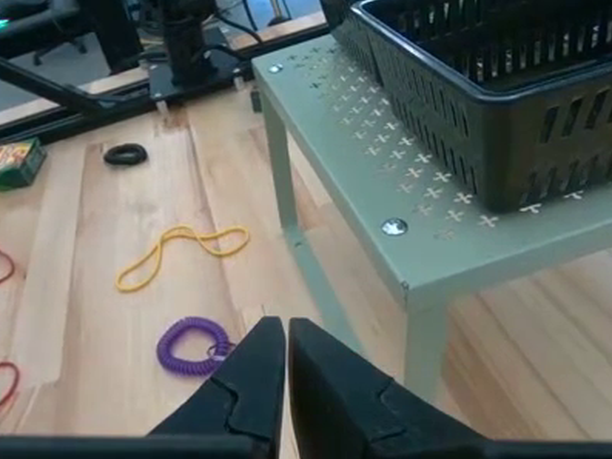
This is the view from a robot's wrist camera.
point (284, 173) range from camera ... 15.5 in
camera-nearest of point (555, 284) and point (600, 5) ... Point (600, 5)
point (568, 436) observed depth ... 10.7 in
